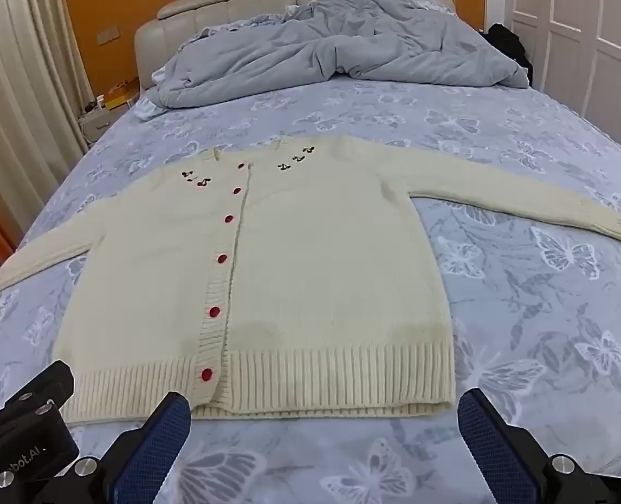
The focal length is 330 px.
Operator: Is the surface at (x=386, y=298) less than 0.2 meters from the camera?
Robot: no
Operator: Who's farther from the camera here, the surface at (x=144, y=41) or the surface at (x=128, y=392)?
Robot: surface at (x=144, y=41)
Operator: how far apart the surface at (x=399, y=494) and the surface at (x=386, y=298)
In metres, please. Leave out the unit.
Robot: 0.190
Operator: Measured from the camera, is the surface at (x=315, y=300) farther than the surface at (x=399, y=494)?
Robot: yes
Operator: What depth does the camera see the surface at (x=427, y=175) at? In metres, please. Leave out the unit.
Robot: 0.509
Operator: I'm wondering how far the surface at (x=128, y=392) is from the surface at (x=228, y=359). In metres, please. Leave out the unit.
Robot: 0.121
Operator: What's the distance between the surface at (x=315, y=300) and the surface at (x=427, y=175)? In metres, please. Leave out the unit.
Robot: 0.303
Operator: Give the depth of the surface at (x=228, y=359) relative to the camera. In metres, please. Leave out the unit.
Robot: 0.299
